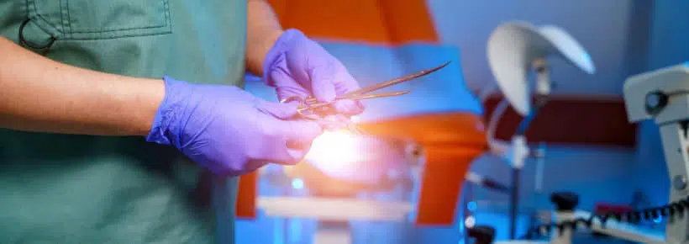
Width of the purple latex glove at (228, 127) please.
The width across the purple latex glove at (228, 127) works out to 9.7 cm.
How far does the scissor blade at (395, 81) extend at its longest?
The overall length of the scissor blade at (395, 81) works out to 11.4 cm.
Let me know the length of the surgical scissors at (355, 95).
At its longest, the surgical scissors at (355, 95) measures roughly 19.5 cm.
